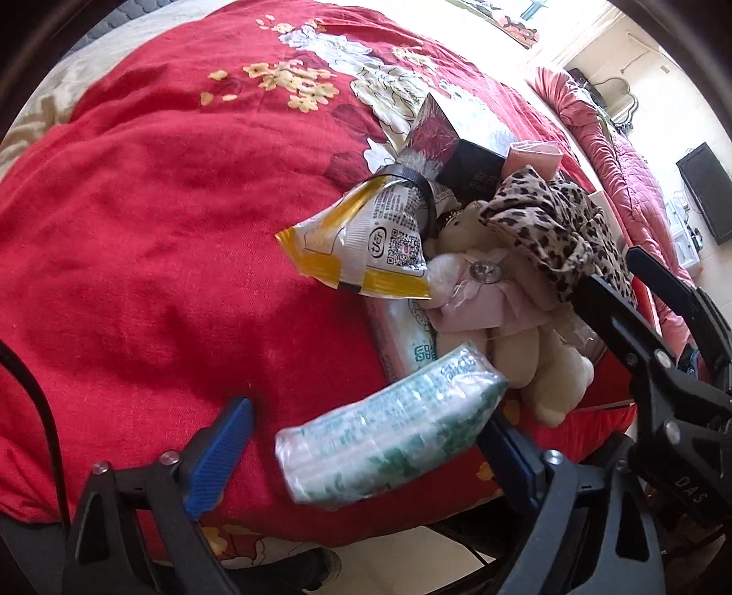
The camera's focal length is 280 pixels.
- deeper of the yellow-and-white snack bag at 362,238 and the green-printed tissue pack at 389,435: the yellow-and-white snack bag
- camera depth of the red flowered bedspread at 151,238: 10.4 cm
- estimated depth of point 169,347: 9.8 cm
